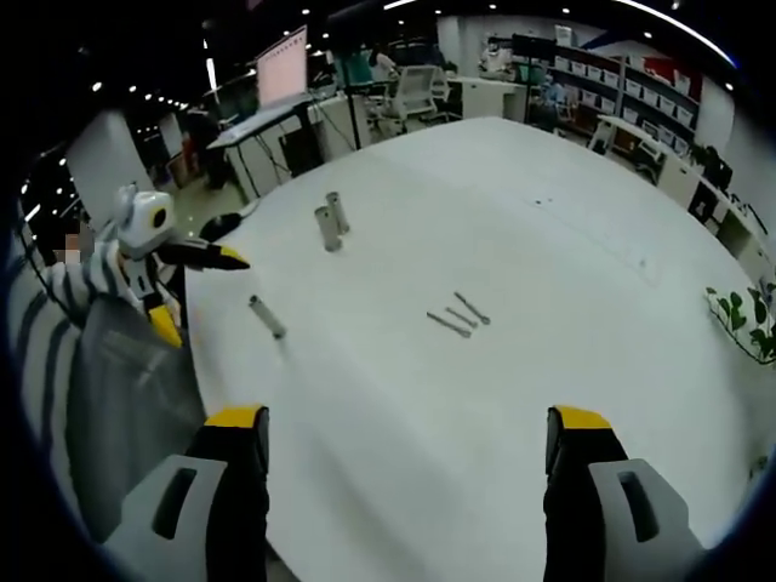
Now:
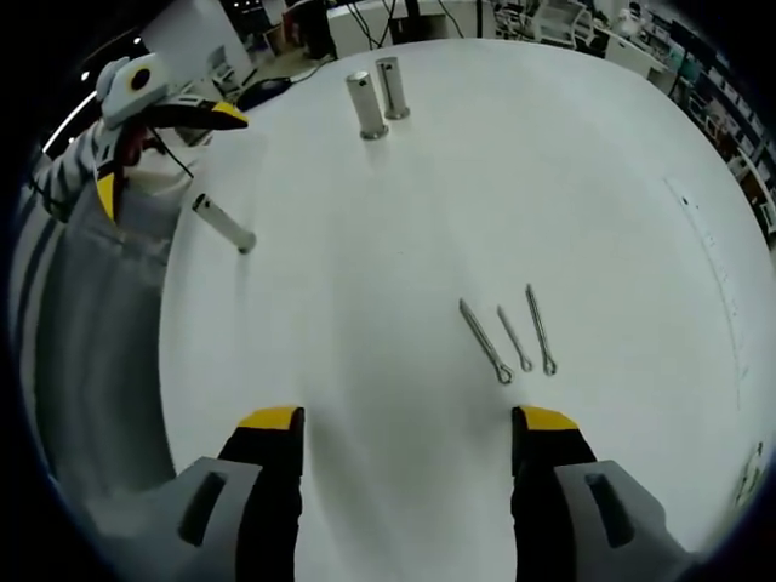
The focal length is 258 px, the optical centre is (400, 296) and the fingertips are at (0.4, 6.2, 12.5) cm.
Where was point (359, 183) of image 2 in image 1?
[341, 278]
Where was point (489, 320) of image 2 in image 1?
[445, 314]
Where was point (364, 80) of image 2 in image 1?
[327, 212]
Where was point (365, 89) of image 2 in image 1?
[328, 218]
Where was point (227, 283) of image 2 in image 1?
[274, 359]
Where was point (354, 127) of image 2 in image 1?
[319, 245]
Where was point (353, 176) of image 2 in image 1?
[335, 275]
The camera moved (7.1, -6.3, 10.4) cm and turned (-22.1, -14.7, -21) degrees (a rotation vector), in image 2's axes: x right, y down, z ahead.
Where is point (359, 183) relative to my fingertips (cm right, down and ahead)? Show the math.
Match in image 1: (341, 278)
Lens distortion: small
Corrected for the turn = (341, 278) rotated by (22.1, 14.7, 21) degrees = (436, 163)
Parallax in x = 436 - 359 = 77 px
Pixels from centre = 436 - 400 = 36 px
Depth = (focal length × move right - pixels from centre × move ahead) / parallax = (258 × 7.1 - 36 × 10.4) / 77 = (1831.8 - 374.4) / 77 = 1457.4 / 77 = 18.9 cm
Right of the camera ≈ -3.2 cm
Down from the camera ≈ -9.0 cm
From the fingertips = (right, down, depth) - fingertips = (-3.2, -9.0, 18.9) - (0.4, 6.2, 12.5) = (-3.6, -15.2, 6.4) cm
Is that point where the fingertips would close? no
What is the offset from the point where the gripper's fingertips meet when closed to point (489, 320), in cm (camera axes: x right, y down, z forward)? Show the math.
Match in image 1: (445, 314)
Lens distortion: small
Corrected for the turn = (445, 314) rotated by (22.1, 14.7, 21) degrees = (529, 241)
Parallax in y = 241 - 320 = -79 px
Pixels from centre = 241 - 296 = -55 px
Depth = (focal length × move down - pixels from centre × move ahead) / parallax = (258 × (-6.3) - (-55) × 10.4) / (-79) = (-1625.4 - (-572)) / (-79) = -1053.4 / (-79) = 13.3 cm
Right of the camera ≈ 4.9 cm
Down from the camera ≈ 1.3 cm
From the fingertips = (right, down, depth) - fingertips = (4.9, 1.3, 13.3) - (0.4, 6.2, 12.5) = (4.5, -4.9, 0.8) cm
Is that point where the fingertips would close? no
